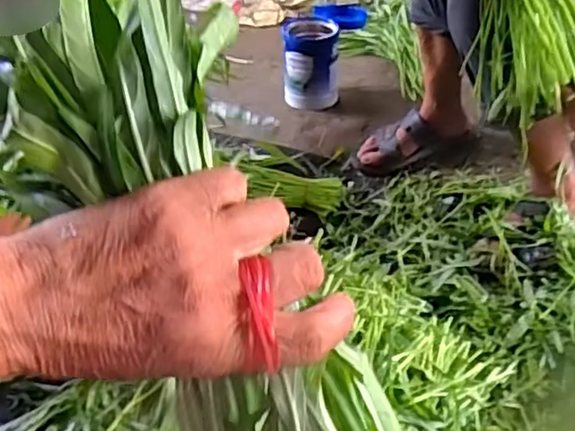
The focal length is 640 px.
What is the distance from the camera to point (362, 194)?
1.333m

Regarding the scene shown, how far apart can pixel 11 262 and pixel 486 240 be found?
101.7 cm

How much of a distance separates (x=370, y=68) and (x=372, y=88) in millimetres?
106

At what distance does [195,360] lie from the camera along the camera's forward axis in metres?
0.239

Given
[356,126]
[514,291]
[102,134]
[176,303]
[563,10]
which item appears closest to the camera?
[176,303]

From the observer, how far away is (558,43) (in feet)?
2.814

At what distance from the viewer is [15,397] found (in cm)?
100.7

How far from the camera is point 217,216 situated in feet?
0.833

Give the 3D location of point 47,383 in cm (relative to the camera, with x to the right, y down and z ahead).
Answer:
(-39.4, 27.5, 105.0)

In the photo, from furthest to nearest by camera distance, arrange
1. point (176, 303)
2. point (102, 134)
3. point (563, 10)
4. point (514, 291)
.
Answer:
point (514, 291) > point (563, 10) > point (102, 134) > point (176, 303)

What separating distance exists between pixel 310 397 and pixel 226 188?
0.298ft

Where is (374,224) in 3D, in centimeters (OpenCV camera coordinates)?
(17.2, 1.8, 125.4)

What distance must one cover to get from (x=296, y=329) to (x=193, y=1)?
2.229 metres

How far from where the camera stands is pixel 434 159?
141.6 centimetres

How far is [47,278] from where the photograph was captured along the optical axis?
9.30 inches

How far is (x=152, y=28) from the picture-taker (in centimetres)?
26.5

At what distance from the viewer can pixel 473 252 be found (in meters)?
1.137

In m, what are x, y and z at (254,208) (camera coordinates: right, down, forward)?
(-0.014, -0.003, 0.263)

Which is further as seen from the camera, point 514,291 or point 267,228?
point 514,291

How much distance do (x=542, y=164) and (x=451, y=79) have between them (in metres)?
0.353

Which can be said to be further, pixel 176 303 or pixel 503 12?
pixel 503 12

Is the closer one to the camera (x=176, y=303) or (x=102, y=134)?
(x=176, y=303)

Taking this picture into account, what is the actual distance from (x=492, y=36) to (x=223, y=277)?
2.684 feet
